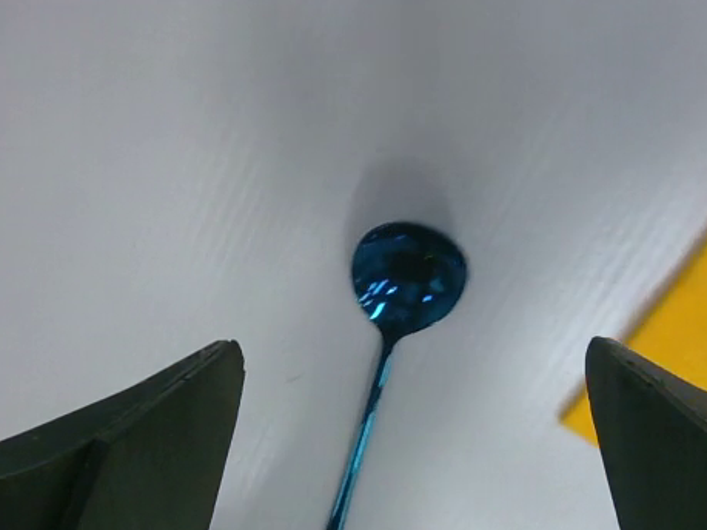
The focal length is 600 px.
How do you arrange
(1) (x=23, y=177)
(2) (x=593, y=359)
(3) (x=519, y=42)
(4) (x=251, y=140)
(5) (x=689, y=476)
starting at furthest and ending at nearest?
(1) (x=23, y=177) > (4) (x=251, y=140) > (3) (x=519, y=42) > (2) (x=593, y=359) > (5) (x=689, y=476)

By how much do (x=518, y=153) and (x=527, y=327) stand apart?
0.064 m

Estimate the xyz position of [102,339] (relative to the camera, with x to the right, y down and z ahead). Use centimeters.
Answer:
(-9.9, 3.0, 24.7)

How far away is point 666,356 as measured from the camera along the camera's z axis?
0.694 feet

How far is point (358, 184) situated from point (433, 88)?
1.60 inches

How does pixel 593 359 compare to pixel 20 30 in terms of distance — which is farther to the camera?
pixel 20 30

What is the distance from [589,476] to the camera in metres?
0.236

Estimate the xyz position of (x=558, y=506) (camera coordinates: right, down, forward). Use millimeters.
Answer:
(86, 102, 244)

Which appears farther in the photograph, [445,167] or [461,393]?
[461,393]

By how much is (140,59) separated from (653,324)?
0.199m

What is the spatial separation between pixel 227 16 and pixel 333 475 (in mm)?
181

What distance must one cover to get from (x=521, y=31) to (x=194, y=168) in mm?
118

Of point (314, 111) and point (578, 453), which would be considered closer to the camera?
point (314, 111)

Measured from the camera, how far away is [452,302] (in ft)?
0.681

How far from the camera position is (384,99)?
0.196m

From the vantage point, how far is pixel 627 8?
0.175 meters

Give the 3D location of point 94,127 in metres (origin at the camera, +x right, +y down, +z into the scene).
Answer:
(-0.089, -0.048, 0.217)

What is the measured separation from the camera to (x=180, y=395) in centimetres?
11.4

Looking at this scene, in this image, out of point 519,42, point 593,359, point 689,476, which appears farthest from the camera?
point 519,42

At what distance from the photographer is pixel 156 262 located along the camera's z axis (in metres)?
0.231

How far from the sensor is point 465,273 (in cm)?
20.9

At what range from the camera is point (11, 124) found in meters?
0.223

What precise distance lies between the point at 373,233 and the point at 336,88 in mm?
50
